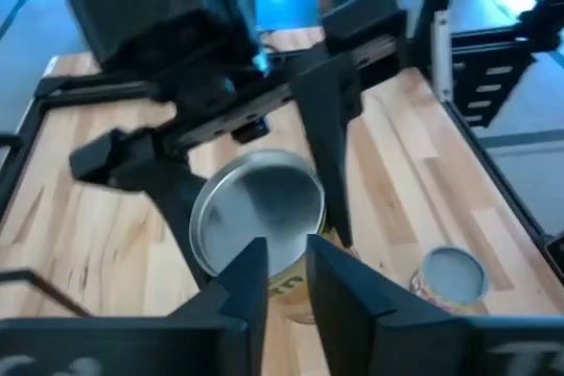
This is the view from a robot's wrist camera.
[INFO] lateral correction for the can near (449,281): right
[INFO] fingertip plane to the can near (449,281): 8.0 in
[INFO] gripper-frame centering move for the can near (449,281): 7.6 in to the right / 6.0 in down
